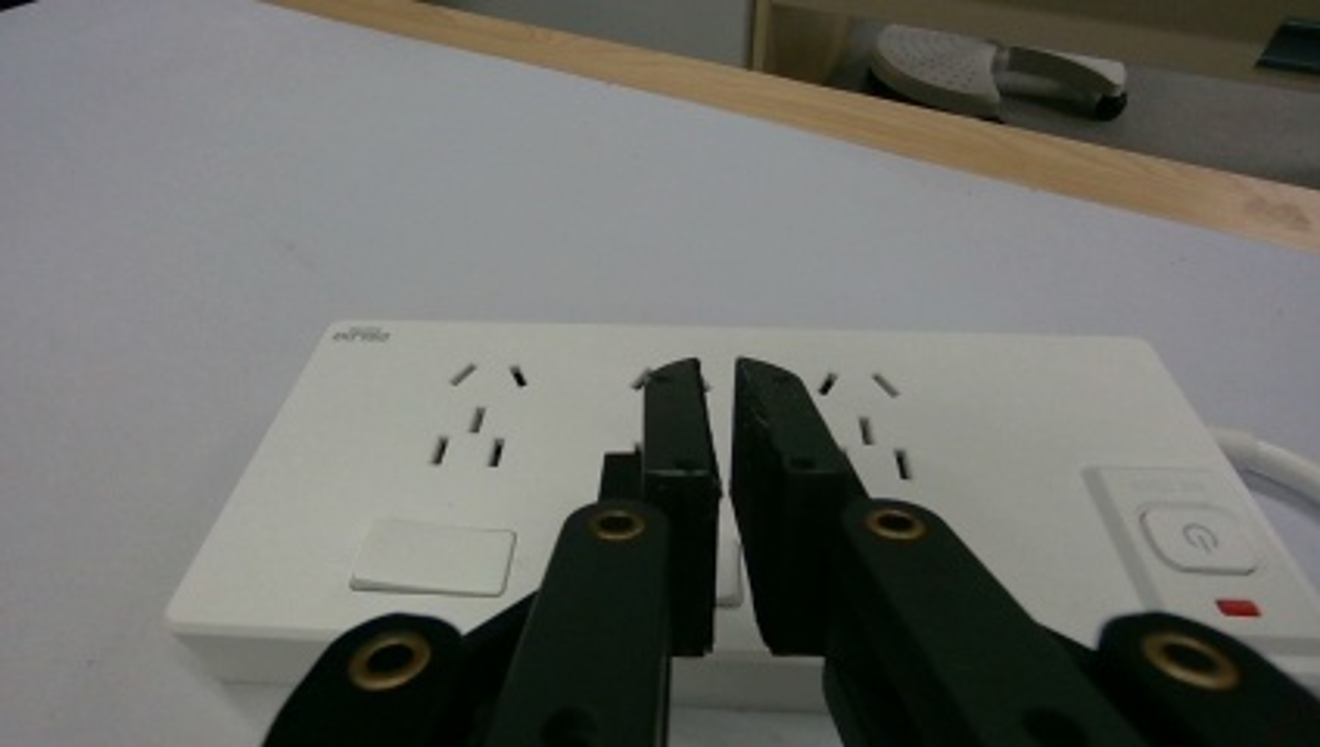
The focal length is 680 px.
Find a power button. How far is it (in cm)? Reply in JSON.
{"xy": [1193, 533], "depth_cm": 12.8}
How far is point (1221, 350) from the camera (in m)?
0.200
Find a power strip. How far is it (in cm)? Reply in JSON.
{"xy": [446, 427], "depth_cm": 15.3}
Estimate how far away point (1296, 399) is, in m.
0.186
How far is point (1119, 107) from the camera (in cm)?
157.8
